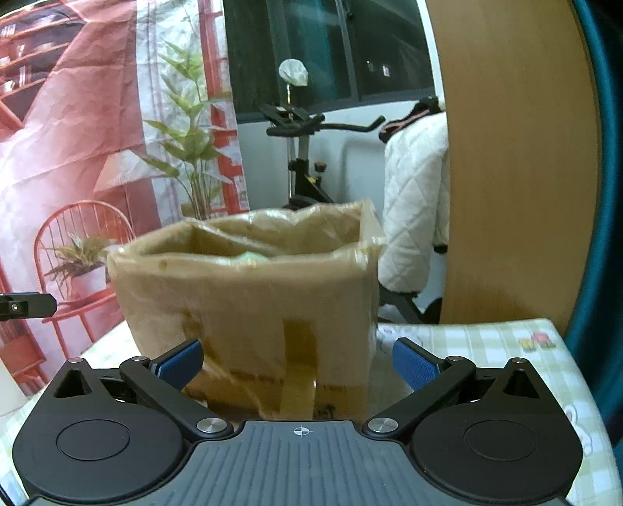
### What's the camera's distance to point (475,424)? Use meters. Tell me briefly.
Somewhere near 0.050 m.

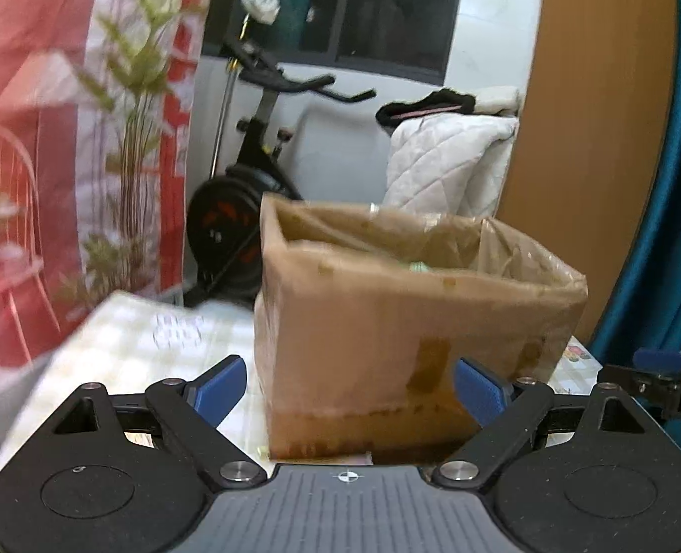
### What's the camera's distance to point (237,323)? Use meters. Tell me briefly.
Somewhere near 0.541 m.

